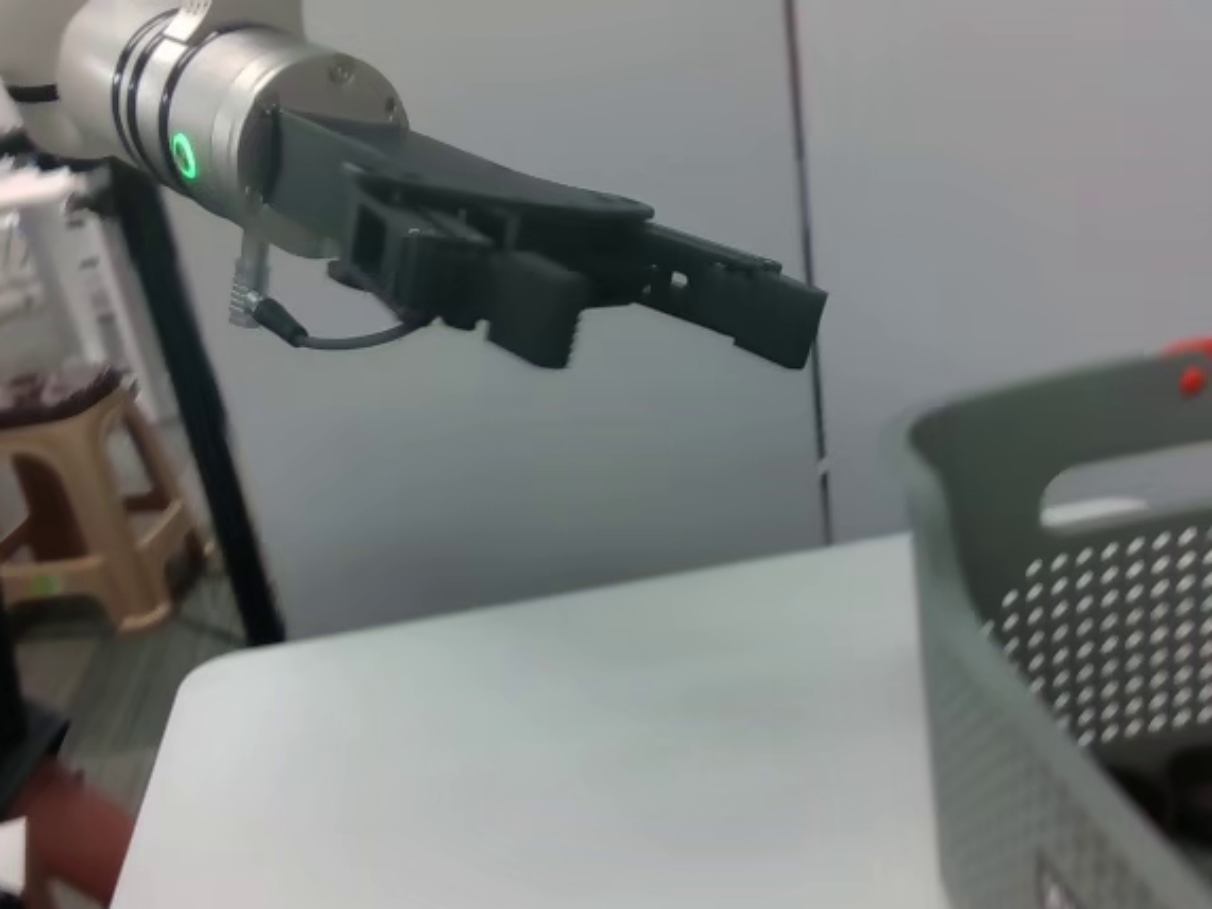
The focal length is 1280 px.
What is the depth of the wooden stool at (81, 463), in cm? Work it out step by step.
Actual size ~ 46.1 cm
Opposite edges: (64, 374), (111, 617)
Size in pixels = sqrt((111 - 64)**2 + (617 - 374)**2) = 248 px
Distance = focal length * actual size / size in pixels = 1280 * 46.1 / 248 = 237.9 cm
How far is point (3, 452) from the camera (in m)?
2.300
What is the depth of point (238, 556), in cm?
103.4
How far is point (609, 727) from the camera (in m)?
0.633
